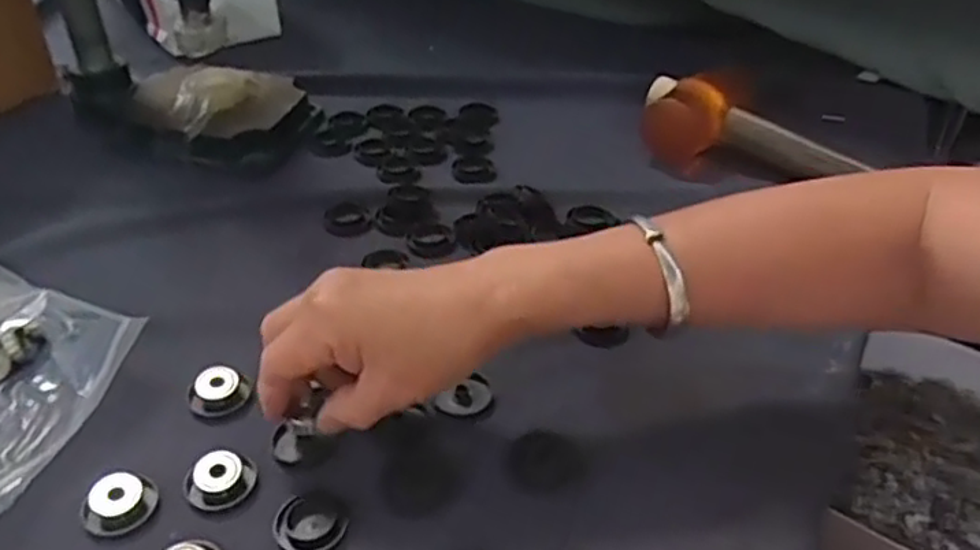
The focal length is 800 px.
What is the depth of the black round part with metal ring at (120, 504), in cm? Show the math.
Edges: (83, 504), (158, 503)
Actual size ≈ 3.6 cm
Apparent size = √((158 − 83)² + (504 − 503)²) = 75 px
Distance = focal length × actual size / apparent size = 800 × 3.6 / 75 = 38.4 cm
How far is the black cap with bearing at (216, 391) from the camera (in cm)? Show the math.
Edges: (189, 391), (252, 391)
Actual size ≈ 3.4 cm
Apparent size = 252 − 189 = 63 px
Distance = focal length × actual size / apparent size = 800 × 3.4 / 63 = 43.2 cm
